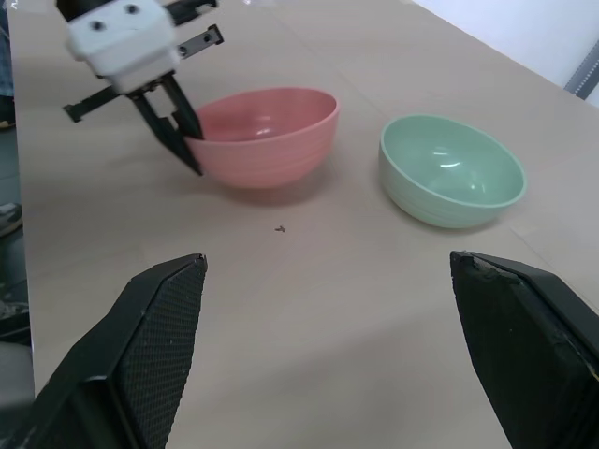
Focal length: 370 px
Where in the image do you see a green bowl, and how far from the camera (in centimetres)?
x=450, y=169, 38.6 centimetres
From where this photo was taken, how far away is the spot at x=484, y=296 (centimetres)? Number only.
8.2
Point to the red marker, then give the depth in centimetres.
not in frame
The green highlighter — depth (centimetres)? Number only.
no green highlighter in this image
